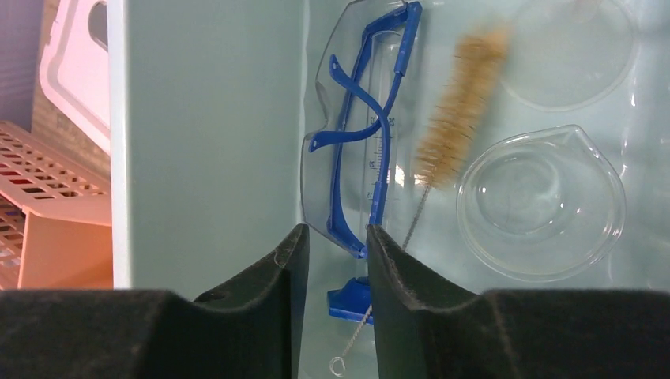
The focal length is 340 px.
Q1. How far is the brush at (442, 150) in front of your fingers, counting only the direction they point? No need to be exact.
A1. 7 centimetres

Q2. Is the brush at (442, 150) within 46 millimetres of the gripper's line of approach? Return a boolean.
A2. false

